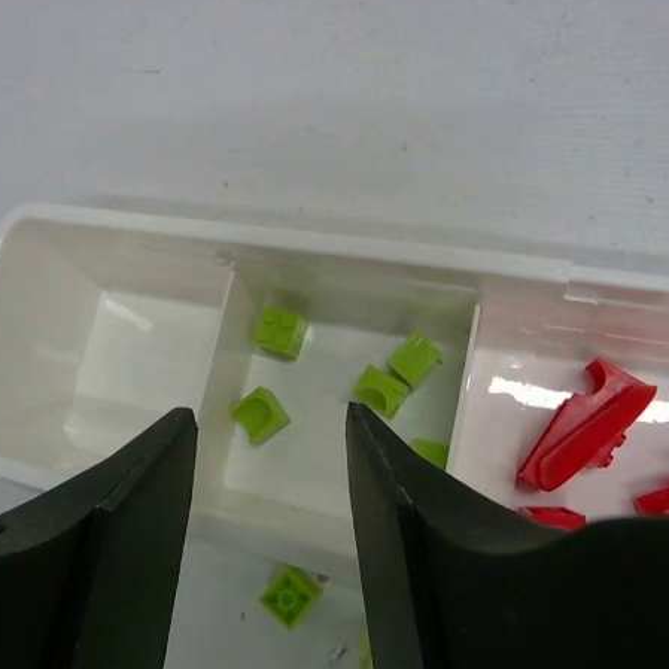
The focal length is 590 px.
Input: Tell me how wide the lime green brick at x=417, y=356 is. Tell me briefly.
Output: 1.6 centimeters or so.
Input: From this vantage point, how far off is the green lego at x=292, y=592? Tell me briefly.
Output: That's 21.3 centimeters.
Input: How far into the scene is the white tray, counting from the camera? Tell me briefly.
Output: 26.7 centimeters from the camera.
